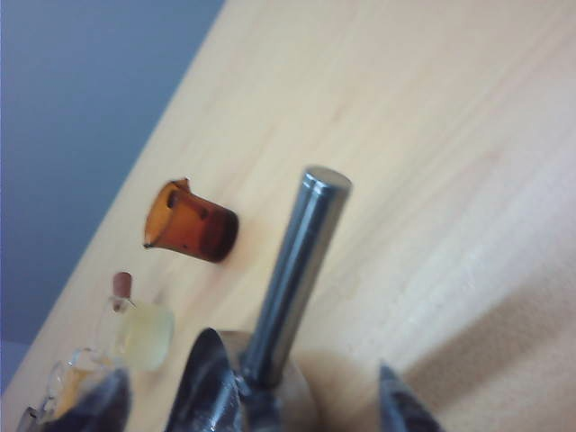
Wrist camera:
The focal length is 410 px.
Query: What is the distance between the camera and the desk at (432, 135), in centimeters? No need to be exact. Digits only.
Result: 22
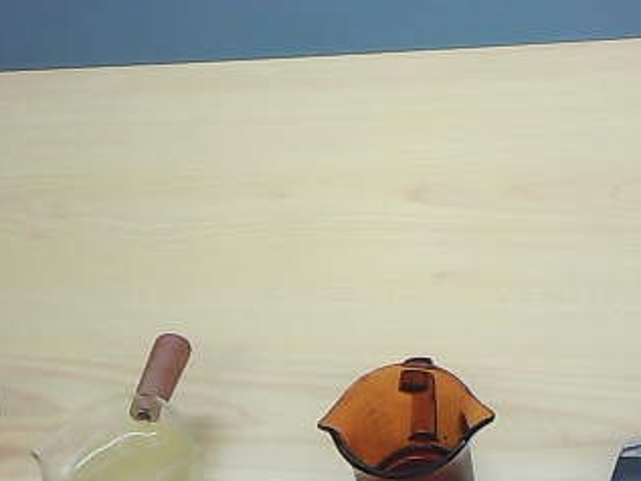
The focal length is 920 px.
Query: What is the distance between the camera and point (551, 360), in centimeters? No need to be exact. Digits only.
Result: 46
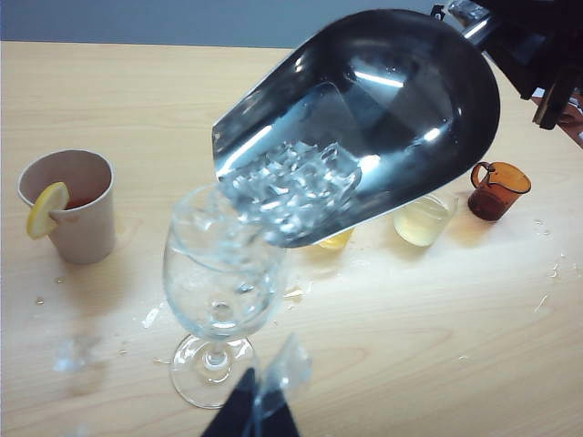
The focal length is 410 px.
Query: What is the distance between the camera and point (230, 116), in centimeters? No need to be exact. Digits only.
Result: 23
